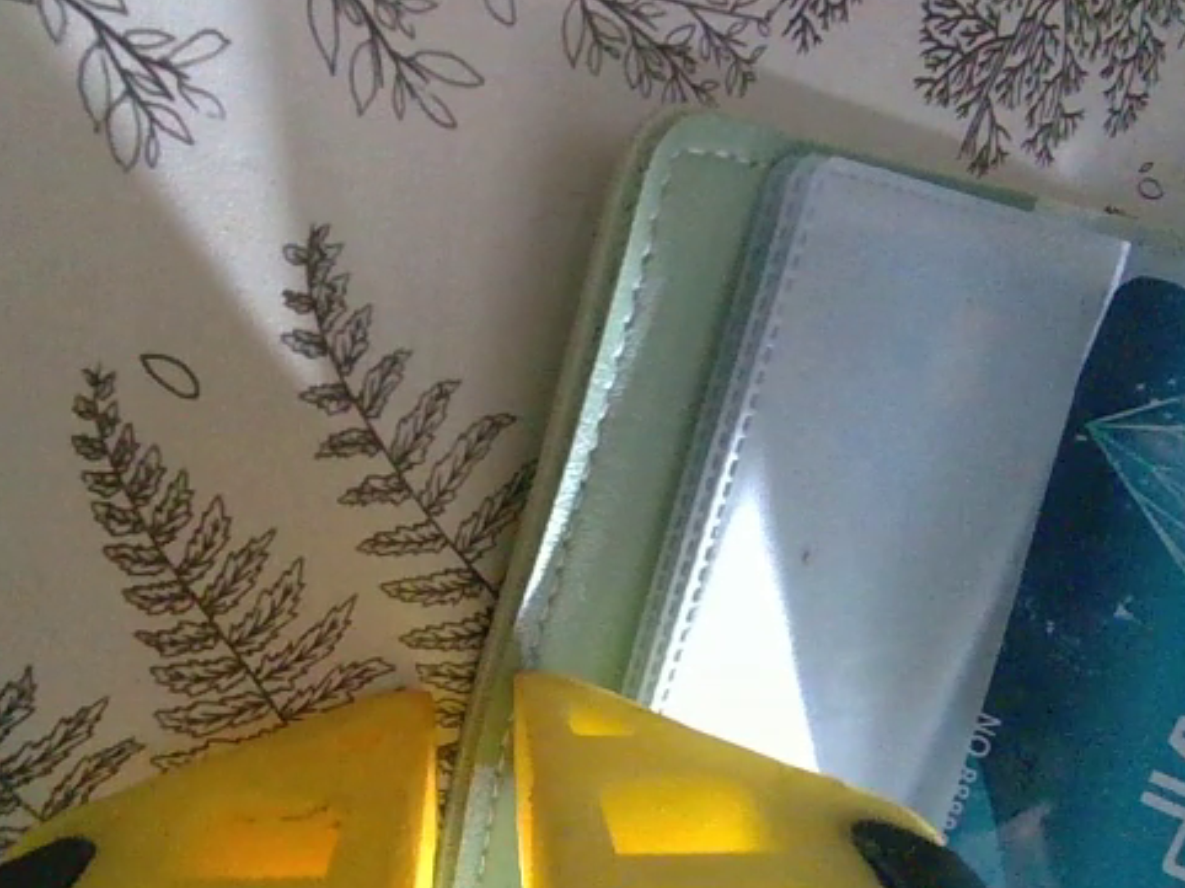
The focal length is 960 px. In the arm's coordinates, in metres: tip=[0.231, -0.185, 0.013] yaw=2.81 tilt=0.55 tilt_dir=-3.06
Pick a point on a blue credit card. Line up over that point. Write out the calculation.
Blue credit card: at (1092, 810)
Spot straight below the gripper: (471, 726)
Gap right in the image ≈ 0.064 m
Gap up in the image ≈ -0.018 m
Image right, in the arm's axes = (cos(yaw), sin(yaw)) = (cos(2.81), sin(2.81)) = (-0.946, 0.326)
Image up, in the arm's axes = (-sin(yaw), cos(yaw)) = (-0.326, -0.946)
Move = gap right × image right + gap up × image up = 0.064 × (-0.946, 0.326) + (-0.018) × (-0.326, -0.946) = (-0.055, 0.038) m
Goal = tip + move = (0.231, -0.185) + (-0.055, 0.038) = (0.176, -0.147) m
Distance to move = √((-0.055)² + 0.038²) = 0.067 m
Already lined up (within 0.02 m)? 0.067 ≥ 0.02, so no
